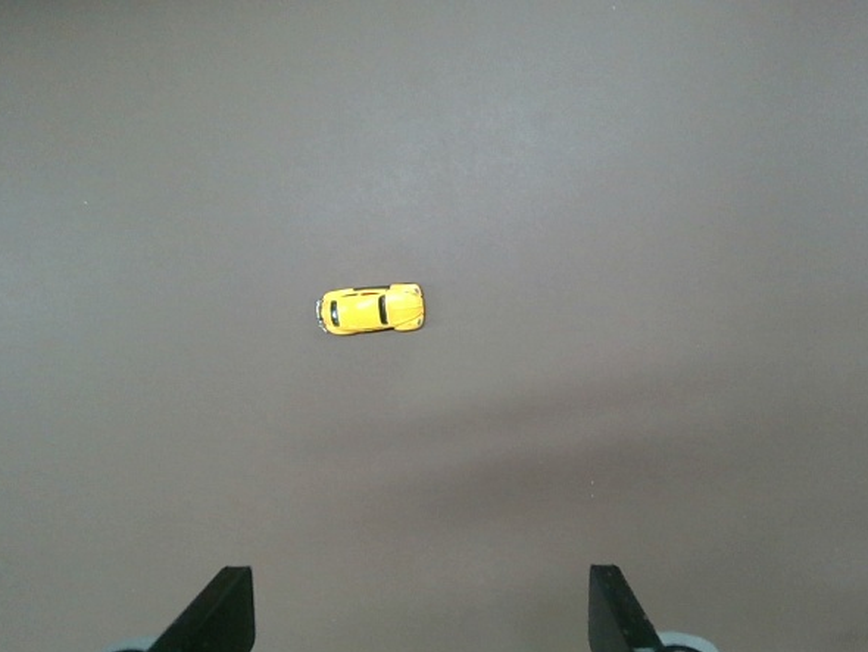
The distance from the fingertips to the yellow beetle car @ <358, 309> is 43 cm.
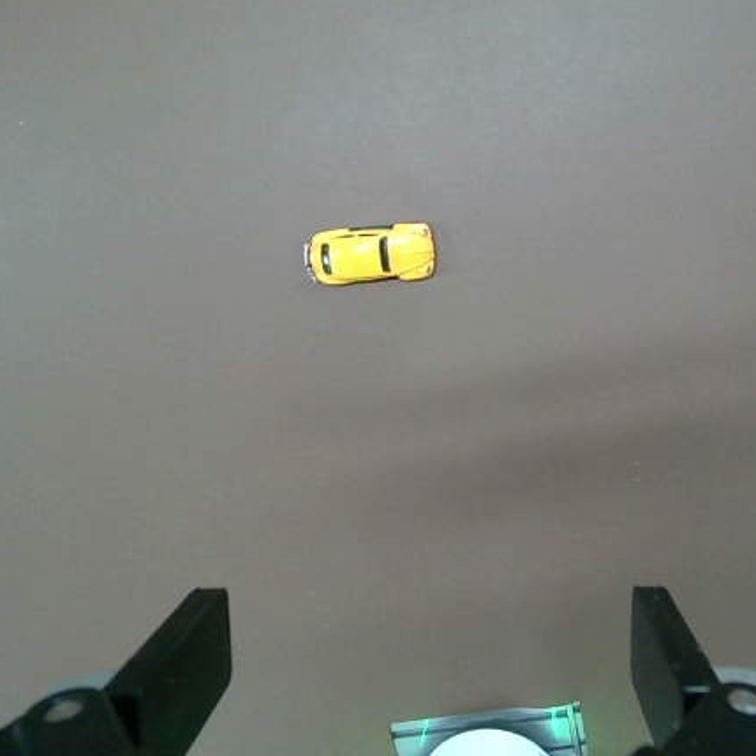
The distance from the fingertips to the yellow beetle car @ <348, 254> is 43 cm.
